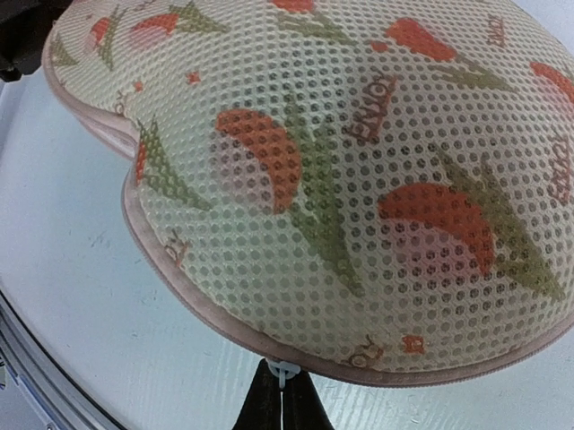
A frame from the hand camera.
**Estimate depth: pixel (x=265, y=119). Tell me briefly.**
Depth: 101mm.

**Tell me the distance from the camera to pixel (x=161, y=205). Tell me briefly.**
About 104mm from the camera.

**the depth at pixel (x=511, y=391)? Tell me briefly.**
103mm.

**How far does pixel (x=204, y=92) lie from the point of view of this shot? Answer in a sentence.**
I'd say 110mm.

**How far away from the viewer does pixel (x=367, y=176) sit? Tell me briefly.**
92mm or so.

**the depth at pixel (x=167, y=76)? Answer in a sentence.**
I'd estimate 116mm.

